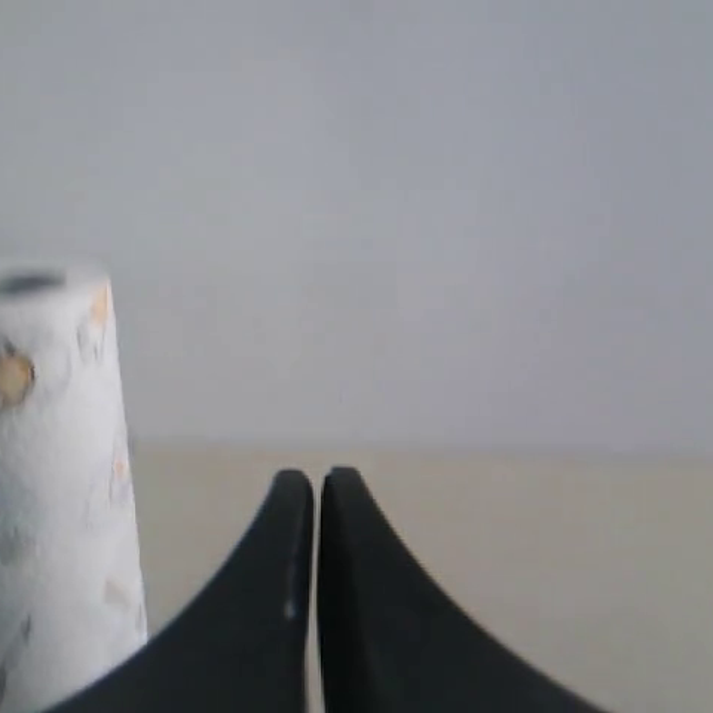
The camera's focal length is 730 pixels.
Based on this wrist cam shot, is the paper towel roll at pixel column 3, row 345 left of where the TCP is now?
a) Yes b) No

a) Yes

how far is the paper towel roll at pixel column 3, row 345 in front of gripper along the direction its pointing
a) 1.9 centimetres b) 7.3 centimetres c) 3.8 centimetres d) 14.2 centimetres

d) 14.2 centimetres

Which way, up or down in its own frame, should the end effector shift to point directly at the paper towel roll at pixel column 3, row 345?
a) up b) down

b) down

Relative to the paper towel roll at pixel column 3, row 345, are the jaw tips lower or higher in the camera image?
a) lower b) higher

a) lower

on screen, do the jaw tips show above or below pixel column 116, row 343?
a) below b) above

a) below

